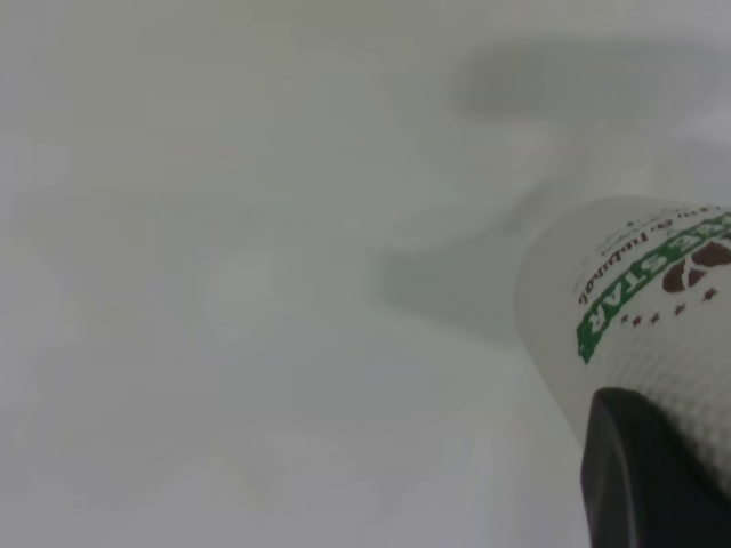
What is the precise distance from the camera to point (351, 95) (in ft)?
0.98

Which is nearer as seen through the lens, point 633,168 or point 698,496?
point 698,496

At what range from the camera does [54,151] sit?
0.34 m

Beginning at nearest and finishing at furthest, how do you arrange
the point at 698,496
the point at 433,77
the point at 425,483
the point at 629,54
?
the point at 698,496, the point at 629,54, the point at 433,77, the point at 425,483

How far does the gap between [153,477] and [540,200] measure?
233 mm

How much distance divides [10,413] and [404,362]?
21.6 cm

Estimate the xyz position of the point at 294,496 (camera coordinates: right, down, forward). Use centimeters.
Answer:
(-3.8, 10.3, 33.7)

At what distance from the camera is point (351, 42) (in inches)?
11.53

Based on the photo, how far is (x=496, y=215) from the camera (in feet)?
0.95

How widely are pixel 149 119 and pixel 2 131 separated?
0.08m

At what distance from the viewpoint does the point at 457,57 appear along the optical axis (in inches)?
11.14

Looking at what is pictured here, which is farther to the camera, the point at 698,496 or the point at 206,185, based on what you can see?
the point at 206,185

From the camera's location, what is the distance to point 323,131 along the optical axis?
30.4 centimetres

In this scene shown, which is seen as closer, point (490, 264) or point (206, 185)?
point (490, 264)

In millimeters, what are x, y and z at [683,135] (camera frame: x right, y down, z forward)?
(117, -55, 266)

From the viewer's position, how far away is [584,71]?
0.27m

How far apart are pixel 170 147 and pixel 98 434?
0.497 feet

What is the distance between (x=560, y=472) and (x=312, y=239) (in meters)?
0.15

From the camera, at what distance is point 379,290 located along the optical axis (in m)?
0.31

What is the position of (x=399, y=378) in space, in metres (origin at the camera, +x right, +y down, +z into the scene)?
(0.012, 0.043, 0.314)

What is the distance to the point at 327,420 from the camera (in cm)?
32.6

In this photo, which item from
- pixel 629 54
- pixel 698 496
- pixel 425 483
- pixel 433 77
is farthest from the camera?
pixel 425 483

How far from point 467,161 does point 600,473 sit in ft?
0.62
